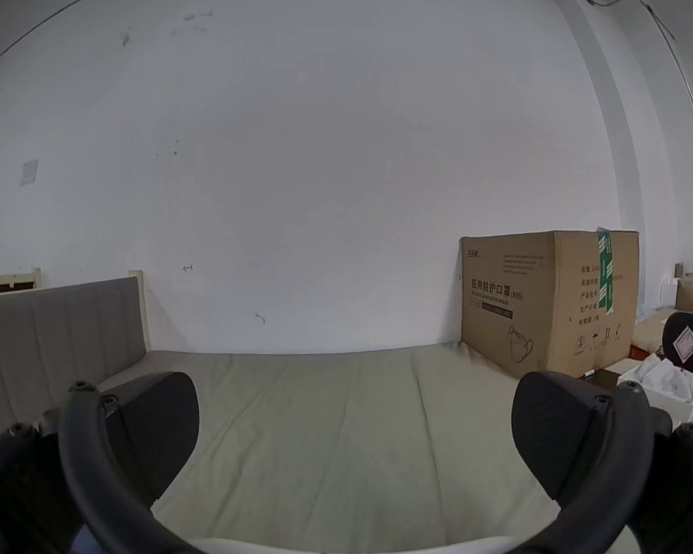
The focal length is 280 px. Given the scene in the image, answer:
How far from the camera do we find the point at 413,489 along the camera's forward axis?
43.1 cm

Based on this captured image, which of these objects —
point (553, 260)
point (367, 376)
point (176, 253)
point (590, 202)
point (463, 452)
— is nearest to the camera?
point (463, 452)

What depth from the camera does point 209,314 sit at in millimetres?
1177

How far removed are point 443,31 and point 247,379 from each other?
199.6 centimetres

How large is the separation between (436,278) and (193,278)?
3.612 ft

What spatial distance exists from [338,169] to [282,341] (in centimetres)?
79.8

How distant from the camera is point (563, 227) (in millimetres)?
1288

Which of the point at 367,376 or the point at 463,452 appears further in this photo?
the point at 367,376

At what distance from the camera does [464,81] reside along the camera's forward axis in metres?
1.172

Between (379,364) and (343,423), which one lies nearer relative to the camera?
(343,423)

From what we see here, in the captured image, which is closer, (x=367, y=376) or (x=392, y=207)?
(x=367, y=376)

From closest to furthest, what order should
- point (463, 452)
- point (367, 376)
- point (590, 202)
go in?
point (463, 452)
point (367, 376)
point (590, 202)

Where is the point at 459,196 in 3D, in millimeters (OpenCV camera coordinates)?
(536, -375, 1230)

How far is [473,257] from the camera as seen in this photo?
3.788 ft

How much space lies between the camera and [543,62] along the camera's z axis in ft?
3.867

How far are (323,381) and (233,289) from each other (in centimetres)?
56.4

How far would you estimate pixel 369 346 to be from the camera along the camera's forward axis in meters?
1.254

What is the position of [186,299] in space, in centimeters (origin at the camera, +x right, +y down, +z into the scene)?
(-72.5, 11.7, 116.0)

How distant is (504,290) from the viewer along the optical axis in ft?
3.034

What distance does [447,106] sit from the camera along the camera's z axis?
118.2 centimetres

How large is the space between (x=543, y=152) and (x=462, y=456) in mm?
1575

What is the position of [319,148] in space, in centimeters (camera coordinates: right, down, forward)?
(-12.4, -56.7, 115.7)

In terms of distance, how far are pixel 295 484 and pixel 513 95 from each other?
6.312 ft
